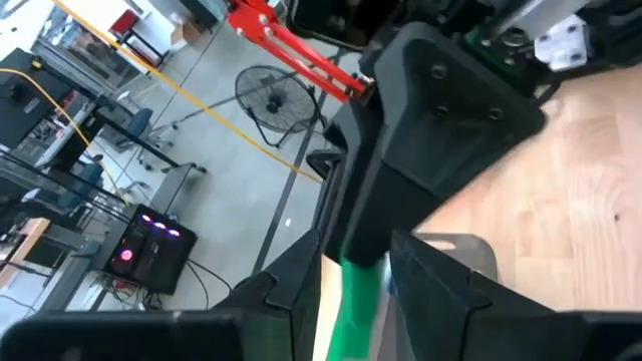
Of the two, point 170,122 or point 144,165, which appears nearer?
point 144,165

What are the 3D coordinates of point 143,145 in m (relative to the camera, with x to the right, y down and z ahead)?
(-1.661, -0.351, 2.986)

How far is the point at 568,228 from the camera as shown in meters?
0.309

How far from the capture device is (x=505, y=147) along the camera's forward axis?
112 mm

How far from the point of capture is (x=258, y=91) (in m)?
2.064

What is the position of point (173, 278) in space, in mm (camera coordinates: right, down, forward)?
(-1033, 648, 2215)

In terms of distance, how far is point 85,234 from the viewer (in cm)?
245.0

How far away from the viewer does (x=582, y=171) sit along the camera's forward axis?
0.328m

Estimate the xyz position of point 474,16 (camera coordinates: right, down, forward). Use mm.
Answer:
(49, -54, 104)

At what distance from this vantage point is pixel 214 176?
2802mm

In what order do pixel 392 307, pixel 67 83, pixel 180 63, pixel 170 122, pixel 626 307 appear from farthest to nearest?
pixel 180 63 → pixel 170 122 → pixel 67 83 → pixel 392 307 → pixel 626 307

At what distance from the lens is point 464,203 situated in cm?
38.6

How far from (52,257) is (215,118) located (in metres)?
1.921

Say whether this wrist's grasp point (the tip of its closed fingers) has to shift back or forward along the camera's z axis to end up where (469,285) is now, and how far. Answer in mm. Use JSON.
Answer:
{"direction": "back", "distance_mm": 42}

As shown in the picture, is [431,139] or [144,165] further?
[144,165]

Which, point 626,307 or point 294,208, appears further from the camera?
point 294,208

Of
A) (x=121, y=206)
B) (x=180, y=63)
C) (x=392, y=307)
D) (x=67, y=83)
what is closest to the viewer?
(x=392, y=307)

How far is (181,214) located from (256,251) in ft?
3.930

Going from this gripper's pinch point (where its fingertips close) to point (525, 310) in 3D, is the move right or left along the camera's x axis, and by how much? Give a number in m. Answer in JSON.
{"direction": "right", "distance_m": 0.025}

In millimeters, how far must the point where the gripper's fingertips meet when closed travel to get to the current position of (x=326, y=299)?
344

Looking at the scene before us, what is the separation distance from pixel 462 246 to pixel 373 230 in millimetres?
221

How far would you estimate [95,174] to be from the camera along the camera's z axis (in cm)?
262.5

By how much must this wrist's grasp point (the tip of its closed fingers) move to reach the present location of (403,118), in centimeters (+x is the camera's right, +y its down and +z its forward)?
(1.7, -4.1, 0.1)

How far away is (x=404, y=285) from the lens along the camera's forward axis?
3.58 inches

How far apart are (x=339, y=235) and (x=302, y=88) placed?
2046 millimetres

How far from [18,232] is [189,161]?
1392mm

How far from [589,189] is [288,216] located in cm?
170.1
